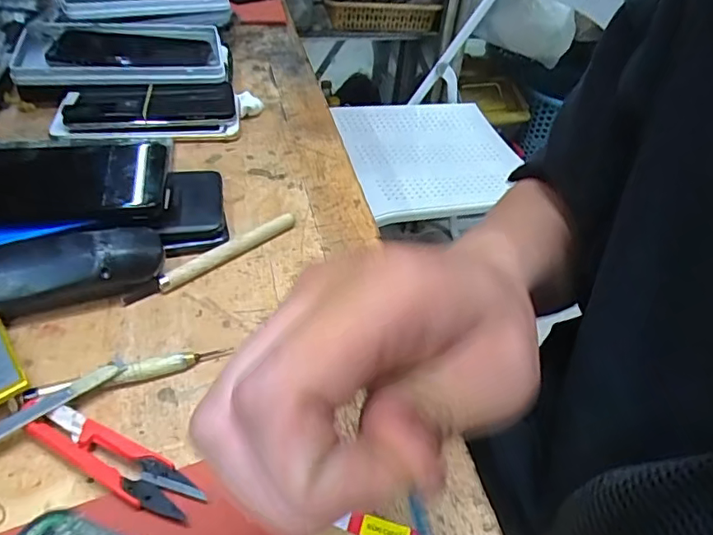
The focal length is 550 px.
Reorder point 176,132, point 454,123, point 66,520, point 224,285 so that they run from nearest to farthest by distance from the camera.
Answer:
point 66,520, point 224,285, point 176,132, point 454,123

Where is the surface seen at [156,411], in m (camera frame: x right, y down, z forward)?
(-0.104, 0.075, 0.283)

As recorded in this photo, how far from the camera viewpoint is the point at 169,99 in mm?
516

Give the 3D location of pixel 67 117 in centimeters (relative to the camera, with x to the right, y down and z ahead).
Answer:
(-24.3, -12.6, 46.0)

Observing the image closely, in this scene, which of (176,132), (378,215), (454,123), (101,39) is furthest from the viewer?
(454,123)

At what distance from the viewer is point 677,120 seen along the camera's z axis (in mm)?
229

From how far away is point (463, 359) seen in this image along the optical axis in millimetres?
151

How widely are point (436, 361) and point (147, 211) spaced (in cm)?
25.4

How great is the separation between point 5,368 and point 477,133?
3.633 ft

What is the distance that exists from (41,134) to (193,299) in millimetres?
237

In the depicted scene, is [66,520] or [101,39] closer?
[66,520]

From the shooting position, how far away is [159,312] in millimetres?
332

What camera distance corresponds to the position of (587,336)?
287 mm

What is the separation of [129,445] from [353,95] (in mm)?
1478

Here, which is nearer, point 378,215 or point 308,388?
point 308,388

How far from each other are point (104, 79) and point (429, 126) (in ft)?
2.72

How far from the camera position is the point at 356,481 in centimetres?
11.7

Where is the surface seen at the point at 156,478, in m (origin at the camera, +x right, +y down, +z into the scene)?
(-0.090, 0.096, 0.248)

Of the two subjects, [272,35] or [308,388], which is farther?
[272,35]

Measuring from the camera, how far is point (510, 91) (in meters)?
1.49

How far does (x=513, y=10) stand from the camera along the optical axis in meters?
1.18

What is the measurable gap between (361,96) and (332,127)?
3.864 ft

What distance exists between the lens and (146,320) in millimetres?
326
